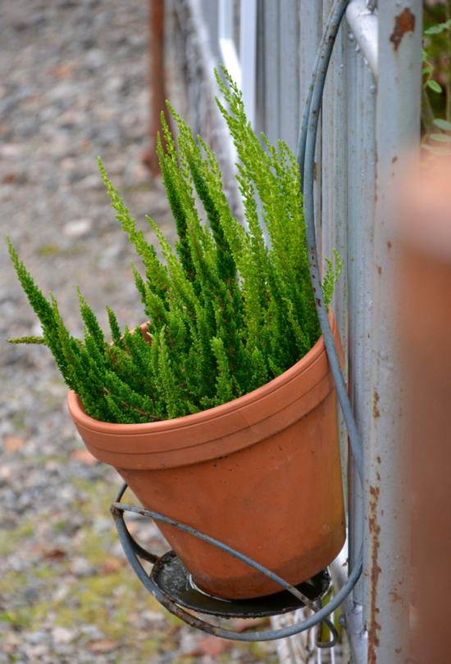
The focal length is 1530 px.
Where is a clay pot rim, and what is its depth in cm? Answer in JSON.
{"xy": [200, 415], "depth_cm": 88.3}
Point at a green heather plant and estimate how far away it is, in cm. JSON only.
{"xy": [198, 286], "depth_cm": 96.5}
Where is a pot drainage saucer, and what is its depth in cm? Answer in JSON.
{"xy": [229, 608], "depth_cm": 95.7}
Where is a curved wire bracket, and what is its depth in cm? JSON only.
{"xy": [197, 621], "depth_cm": 93.1}
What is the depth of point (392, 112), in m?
0.77
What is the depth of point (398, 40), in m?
0.77
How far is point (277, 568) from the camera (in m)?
0.94
